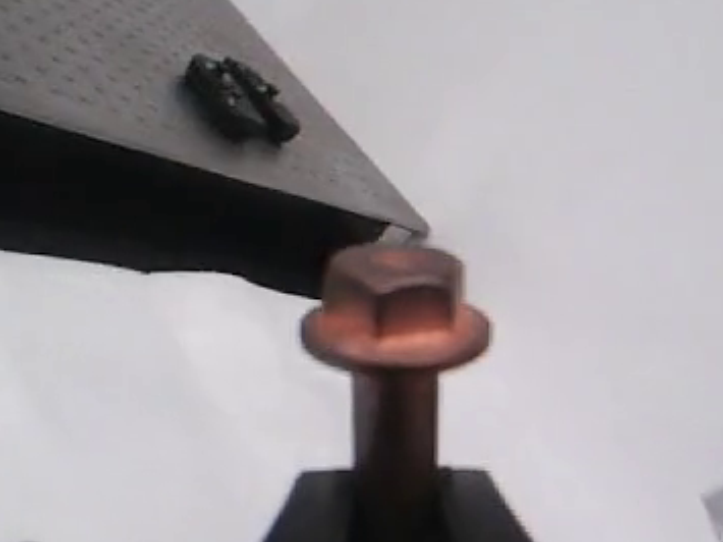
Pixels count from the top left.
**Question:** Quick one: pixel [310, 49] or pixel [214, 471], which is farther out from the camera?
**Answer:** Pixel [310, 49].

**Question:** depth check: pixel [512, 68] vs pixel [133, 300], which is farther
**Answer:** Pixel [512, 68].

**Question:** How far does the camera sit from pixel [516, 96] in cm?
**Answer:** 93.1 cm.

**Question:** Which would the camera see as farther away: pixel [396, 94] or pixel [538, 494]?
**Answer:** Pixel [396, 94].

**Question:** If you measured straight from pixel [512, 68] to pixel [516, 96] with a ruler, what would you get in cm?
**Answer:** 2.8 cm.

